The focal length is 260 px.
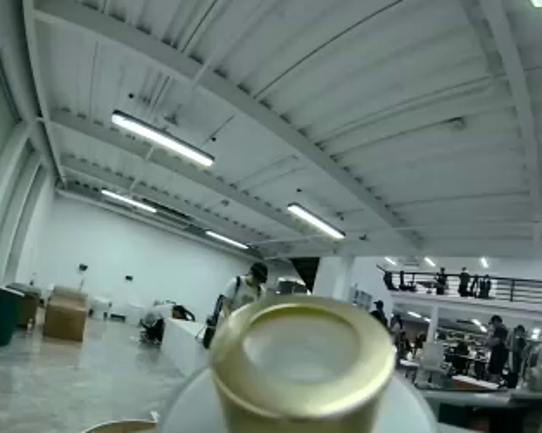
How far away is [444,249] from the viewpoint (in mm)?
3973

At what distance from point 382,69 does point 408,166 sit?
126.4 centimetres

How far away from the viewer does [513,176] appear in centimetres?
214.8

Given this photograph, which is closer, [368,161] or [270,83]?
[270,83]

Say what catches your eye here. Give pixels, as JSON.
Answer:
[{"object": "gold-capped container", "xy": [299, 432]}]

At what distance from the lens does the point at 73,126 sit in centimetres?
312.6

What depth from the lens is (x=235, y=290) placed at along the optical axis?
2.478 metres

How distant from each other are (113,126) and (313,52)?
2818 millimetres

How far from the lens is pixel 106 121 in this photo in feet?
10.767

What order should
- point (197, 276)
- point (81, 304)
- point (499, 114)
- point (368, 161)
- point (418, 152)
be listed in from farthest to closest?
1. point (197, 276)
2. point (81, 304)
3. point (368, 161)
4. point (418, 152)
5. point (499, 114)

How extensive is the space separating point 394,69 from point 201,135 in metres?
2.262

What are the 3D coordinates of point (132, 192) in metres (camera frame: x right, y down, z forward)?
(-2.690, -0.567, 4.970)

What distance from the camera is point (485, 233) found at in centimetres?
332.7

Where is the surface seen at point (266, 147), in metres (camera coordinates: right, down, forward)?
(-0.055, -0.831, 3.230)

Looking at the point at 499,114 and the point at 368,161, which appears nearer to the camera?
the point at 499,114

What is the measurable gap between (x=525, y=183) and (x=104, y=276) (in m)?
6.985

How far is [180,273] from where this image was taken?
573.6cm

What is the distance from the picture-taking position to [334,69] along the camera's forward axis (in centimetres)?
198.9
